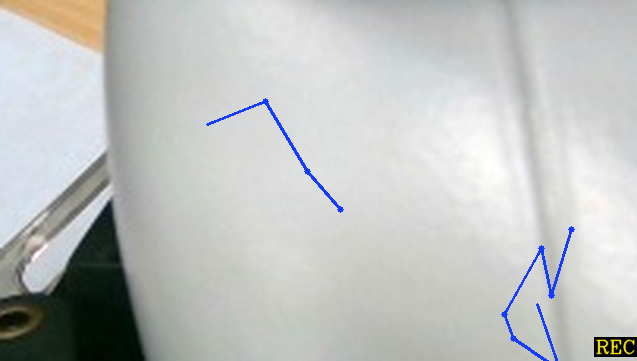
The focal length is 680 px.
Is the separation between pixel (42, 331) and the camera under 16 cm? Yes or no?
Yes
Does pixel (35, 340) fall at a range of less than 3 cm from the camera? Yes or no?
No
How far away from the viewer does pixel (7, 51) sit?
Around 47.3 cm
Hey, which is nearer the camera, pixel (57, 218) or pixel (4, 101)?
Pixel (57, 218)
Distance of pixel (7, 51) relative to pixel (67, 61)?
Around 4.5 cm
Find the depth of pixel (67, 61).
Around 46.9 cm
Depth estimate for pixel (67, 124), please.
Around 43.4 cm
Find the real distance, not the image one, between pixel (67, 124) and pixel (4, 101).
Around 4.9 cm
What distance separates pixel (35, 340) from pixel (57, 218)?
Around 24.1 cm
